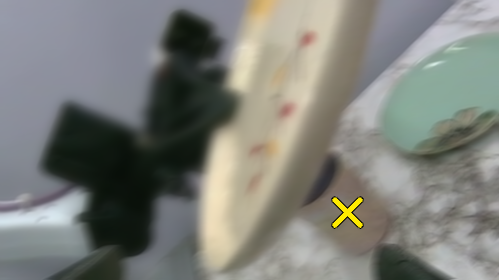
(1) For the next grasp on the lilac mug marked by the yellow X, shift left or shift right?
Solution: Right
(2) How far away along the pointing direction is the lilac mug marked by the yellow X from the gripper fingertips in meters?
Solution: Around 0.229 m
